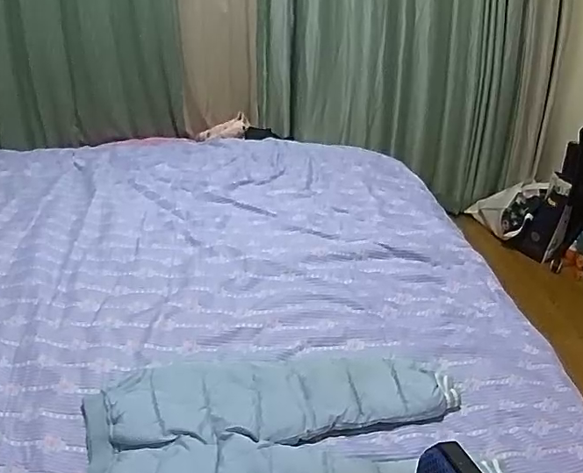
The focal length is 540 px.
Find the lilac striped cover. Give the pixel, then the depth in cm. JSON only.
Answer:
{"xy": [112, 268], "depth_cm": 96.9}

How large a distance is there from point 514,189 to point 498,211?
0.158 metres

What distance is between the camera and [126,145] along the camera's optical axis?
5.573 feet

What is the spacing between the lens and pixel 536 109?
2625 millimetres

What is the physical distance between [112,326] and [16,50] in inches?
79.82

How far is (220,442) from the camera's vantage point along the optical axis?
599 mm

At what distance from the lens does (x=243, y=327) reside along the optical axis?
85.4 centimetres

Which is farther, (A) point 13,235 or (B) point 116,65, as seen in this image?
(B) point 116,65

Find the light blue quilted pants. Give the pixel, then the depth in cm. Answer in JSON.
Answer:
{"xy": [262, 452], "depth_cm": 58.6}

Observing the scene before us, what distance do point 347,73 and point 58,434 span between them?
214.6 centimetres

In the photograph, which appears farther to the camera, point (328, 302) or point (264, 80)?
point (264, 80)

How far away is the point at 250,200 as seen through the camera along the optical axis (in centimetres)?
132.6

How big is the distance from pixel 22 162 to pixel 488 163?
2252mm

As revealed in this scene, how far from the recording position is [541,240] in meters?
2.406

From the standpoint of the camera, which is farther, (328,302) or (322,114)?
(322,114)

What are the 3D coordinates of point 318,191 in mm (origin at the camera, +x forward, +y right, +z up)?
(1433, 72, 118)

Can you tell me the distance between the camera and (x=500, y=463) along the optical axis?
628mm

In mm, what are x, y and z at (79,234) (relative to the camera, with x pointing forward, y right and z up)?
(1073, -441, 8)

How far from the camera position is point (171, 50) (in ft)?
7.578
